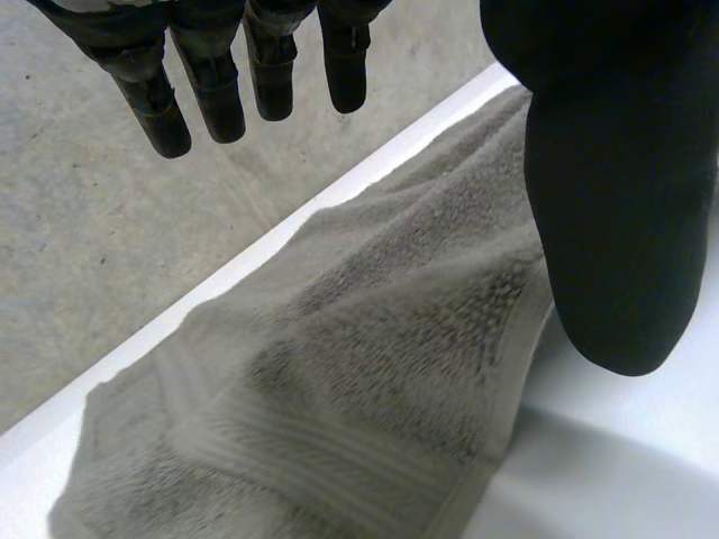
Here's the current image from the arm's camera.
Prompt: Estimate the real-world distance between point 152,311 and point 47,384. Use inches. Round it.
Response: They're about 6in apart.

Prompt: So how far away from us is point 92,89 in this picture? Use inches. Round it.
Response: 22in.

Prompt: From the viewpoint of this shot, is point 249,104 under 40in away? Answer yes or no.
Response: Yes.

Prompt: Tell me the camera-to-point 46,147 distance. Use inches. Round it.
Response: The depth is 21in.

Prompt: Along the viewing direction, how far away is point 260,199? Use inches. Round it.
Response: It's about 26in away.

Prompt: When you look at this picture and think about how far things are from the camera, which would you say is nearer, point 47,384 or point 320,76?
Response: Point 47,384 is closest.

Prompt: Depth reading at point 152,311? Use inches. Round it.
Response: Somewhere near 24in.

